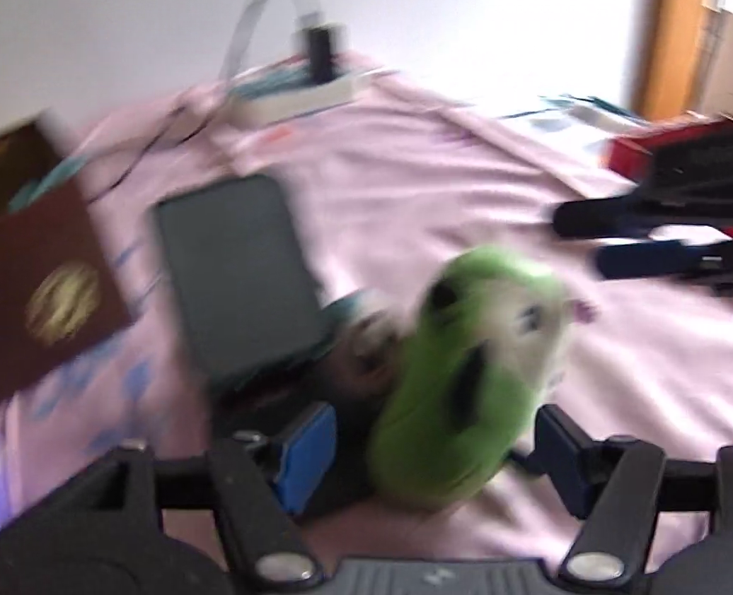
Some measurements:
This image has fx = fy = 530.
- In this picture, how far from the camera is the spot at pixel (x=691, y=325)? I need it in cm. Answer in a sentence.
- The z-distance from the camera to the spot at pixel (x=691, y=325) is 29.6cm.
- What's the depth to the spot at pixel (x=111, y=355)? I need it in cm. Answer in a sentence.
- From the viewpoint of this photo, the spot at pixel (x=111, y=355) is 30.9cm away.
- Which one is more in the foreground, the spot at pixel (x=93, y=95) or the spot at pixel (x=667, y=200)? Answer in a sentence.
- Between the spot at pixel (x=93, y=95) and the spot at pixel (x=667, y=200), the one closer to the camera is the spot at pixel (x=667, y=200).
